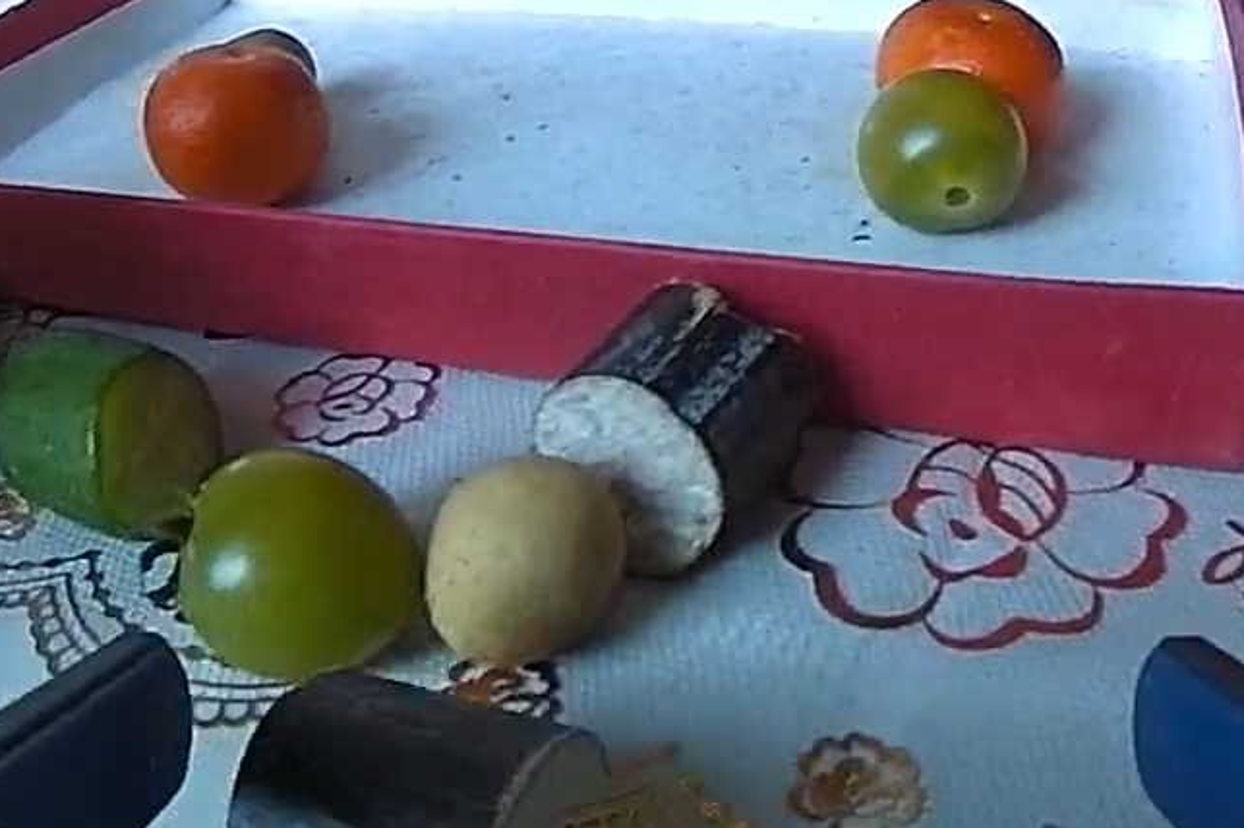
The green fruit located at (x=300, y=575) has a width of 3.3 cm.
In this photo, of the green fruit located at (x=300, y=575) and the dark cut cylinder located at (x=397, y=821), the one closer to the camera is the dark cut cylinder.
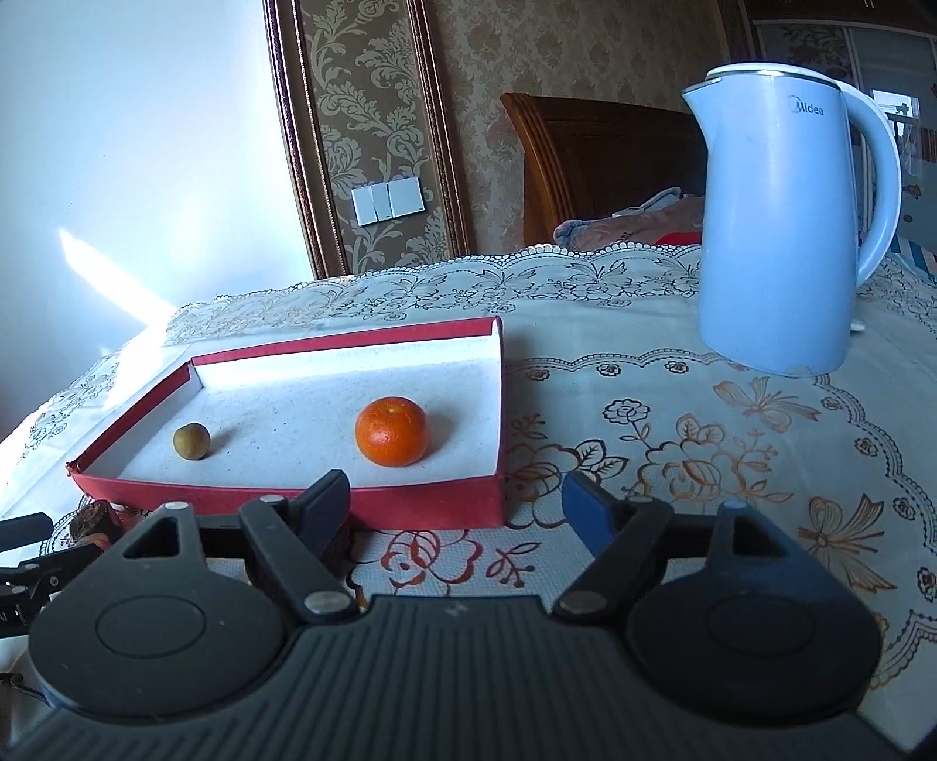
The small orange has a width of 4.2 cm.
